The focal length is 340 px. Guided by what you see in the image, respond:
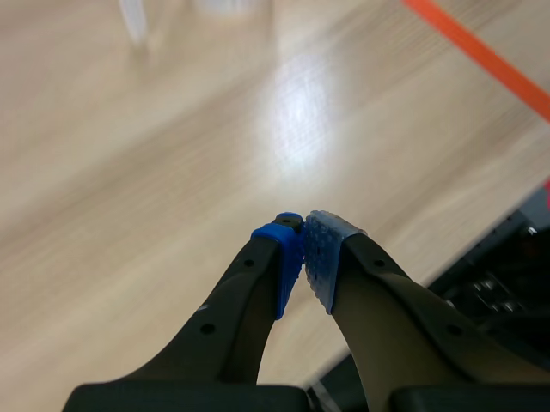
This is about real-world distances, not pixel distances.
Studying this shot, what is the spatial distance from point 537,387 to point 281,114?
0.238m

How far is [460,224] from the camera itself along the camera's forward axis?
0.746 feet

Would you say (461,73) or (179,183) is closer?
(179,183)

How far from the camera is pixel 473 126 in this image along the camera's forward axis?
0.252 meters

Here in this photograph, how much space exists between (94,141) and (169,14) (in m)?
0.136

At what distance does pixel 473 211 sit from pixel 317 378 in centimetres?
15.2

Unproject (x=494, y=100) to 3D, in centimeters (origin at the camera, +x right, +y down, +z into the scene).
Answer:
(16.8, -8.7, 25.9)

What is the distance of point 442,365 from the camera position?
0.060m

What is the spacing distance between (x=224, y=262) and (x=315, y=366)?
86 millimetres

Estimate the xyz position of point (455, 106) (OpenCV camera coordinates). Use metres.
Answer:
(0.138, -0.083, 0.258)

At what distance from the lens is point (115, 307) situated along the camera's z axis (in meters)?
0.214

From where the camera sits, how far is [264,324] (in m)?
0.095

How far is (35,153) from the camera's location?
253mm

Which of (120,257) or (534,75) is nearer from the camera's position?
(120,257)

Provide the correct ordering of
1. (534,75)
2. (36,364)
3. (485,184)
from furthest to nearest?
(534,75) → (485,184) → (36,364)

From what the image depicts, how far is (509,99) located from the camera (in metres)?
0.259

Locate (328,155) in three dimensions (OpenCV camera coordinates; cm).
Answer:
(3.8, -4.2, 24.7)

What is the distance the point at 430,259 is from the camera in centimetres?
22.0

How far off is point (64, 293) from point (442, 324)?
0.757ft

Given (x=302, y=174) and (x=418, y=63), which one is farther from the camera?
(x=418, y=63)

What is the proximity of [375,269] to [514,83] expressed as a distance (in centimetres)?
26.6

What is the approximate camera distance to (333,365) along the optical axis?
0.201 meters

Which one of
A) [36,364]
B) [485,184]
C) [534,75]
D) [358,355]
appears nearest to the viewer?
[358,355]
